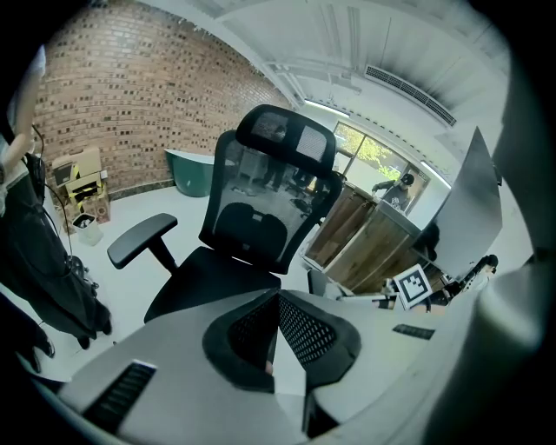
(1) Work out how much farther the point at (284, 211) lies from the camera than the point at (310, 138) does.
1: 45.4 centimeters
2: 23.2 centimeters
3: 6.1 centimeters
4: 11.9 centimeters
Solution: 4
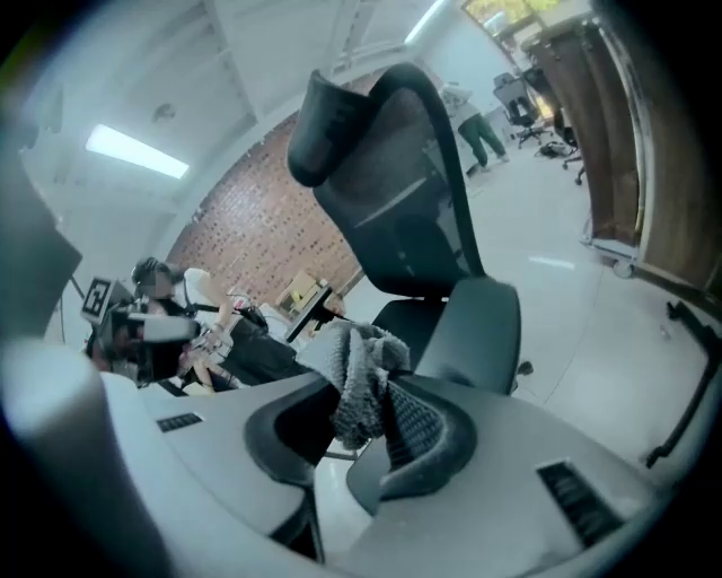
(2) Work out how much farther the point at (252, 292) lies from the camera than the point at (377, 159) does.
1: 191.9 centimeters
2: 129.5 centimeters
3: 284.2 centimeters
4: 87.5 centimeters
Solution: 1
